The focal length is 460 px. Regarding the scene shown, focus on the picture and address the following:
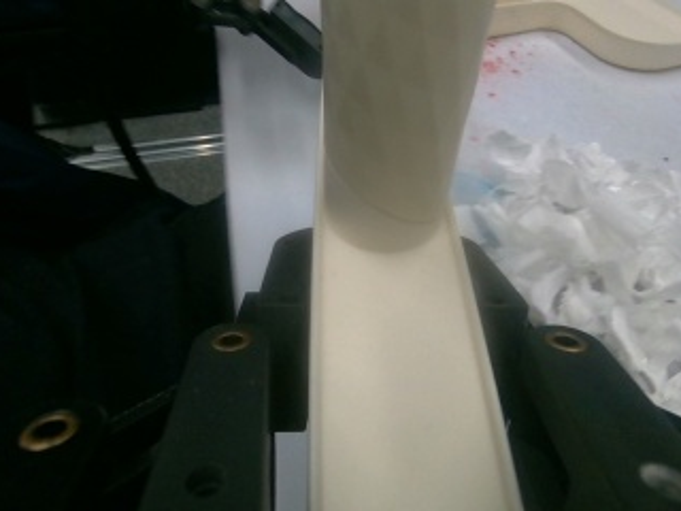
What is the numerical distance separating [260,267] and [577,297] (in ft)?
0.426

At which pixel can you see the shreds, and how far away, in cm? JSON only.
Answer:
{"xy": [611, 243], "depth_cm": 20.3}

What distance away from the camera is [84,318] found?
21.6cm

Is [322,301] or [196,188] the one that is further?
[196,188]

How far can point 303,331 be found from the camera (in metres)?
0.080

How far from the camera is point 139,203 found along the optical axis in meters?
0.315

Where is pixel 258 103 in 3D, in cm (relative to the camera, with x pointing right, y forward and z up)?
(-4.8, 27.1, 9.0)

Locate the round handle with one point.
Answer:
(401, 109)

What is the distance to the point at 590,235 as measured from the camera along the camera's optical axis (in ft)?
0.677

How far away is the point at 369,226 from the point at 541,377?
4.1 cm

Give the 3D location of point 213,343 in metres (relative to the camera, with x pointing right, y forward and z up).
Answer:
(-0.020, 0.071, -0.014)

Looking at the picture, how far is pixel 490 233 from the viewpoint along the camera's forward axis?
0.676ft

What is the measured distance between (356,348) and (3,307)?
0.201m

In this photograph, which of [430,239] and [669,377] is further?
[669,377]

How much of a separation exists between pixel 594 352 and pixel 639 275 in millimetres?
150

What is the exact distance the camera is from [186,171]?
3.992 ft

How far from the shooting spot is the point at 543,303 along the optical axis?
0.603ft

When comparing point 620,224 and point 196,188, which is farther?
point 196,188

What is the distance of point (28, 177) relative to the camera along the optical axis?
27.1 cm
